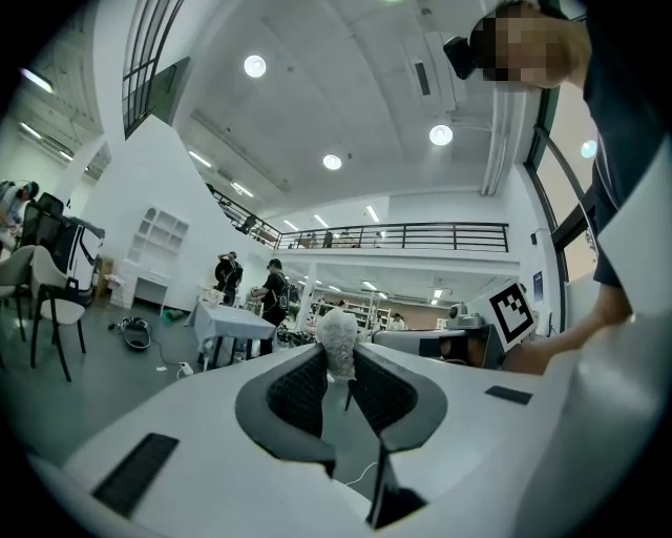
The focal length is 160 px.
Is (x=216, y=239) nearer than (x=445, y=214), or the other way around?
(x=216, y=239)

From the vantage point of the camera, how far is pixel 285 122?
15.568 feet

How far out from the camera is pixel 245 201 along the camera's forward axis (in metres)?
10.199

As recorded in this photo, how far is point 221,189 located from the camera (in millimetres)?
8873

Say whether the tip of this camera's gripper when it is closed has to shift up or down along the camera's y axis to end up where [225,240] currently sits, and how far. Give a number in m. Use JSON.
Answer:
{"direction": "up", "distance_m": 0.870}

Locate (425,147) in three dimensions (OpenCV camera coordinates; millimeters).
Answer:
(3319, -4420, 4678)

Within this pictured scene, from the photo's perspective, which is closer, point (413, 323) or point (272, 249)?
point (272, 249)

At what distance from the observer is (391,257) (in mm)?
4799

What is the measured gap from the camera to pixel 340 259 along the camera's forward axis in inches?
228.13

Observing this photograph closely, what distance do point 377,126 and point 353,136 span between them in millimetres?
993

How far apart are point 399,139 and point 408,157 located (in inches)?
33.90

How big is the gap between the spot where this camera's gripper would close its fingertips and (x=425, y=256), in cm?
480.8

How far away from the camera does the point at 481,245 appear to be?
385.3 cm

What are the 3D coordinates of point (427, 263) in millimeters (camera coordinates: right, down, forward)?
(2606, -66, 4198)

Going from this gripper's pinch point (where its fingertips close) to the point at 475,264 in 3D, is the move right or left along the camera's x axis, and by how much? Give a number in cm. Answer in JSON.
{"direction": "right", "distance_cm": 373.5}

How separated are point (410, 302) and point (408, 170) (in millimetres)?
7629

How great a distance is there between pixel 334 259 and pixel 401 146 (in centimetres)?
508.2

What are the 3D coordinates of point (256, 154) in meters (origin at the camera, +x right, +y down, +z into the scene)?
(-3.962, -5.466, 6.420)

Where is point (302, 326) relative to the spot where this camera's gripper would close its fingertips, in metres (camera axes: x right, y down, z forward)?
(-1.335, 2.315, 5.773)

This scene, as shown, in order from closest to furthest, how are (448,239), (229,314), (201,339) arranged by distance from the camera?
(201,339), (229,314), (448,239)

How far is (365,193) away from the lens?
6.820 meters

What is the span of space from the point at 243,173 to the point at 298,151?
13.604ft

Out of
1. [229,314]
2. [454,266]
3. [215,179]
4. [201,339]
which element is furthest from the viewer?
[215,179]

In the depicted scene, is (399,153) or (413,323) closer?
(399,153)

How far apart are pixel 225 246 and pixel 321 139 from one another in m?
5.464

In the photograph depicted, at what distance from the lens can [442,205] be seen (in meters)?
4.945

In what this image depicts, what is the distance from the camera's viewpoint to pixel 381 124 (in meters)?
4.375
